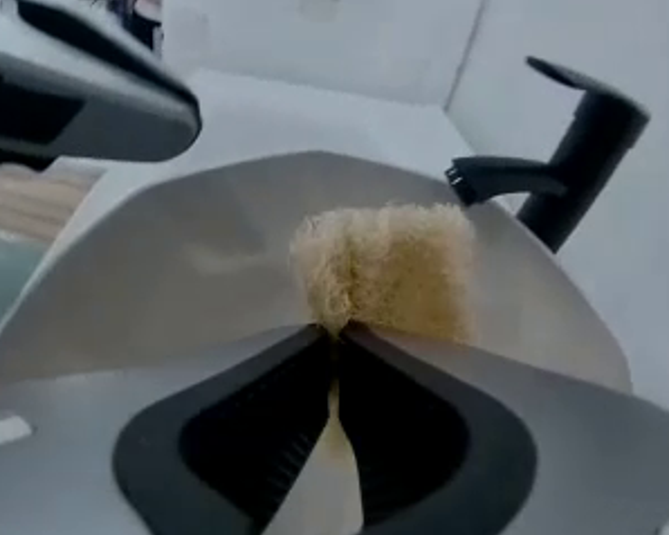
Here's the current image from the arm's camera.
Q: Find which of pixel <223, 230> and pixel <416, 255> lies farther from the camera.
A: Pixel <223, 230>.
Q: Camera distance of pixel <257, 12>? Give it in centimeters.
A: ~39.9 cm.
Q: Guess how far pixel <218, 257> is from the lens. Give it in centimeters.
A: ~21.5 cm.
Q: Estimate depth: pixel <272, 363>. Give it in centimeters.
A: ~9.4 cm.
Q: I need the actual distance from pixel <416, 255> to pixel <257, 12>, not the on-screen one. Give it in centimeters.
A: ~48.7 cm.
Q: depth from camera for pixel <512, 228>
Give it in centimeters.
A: ~18.5 cm.
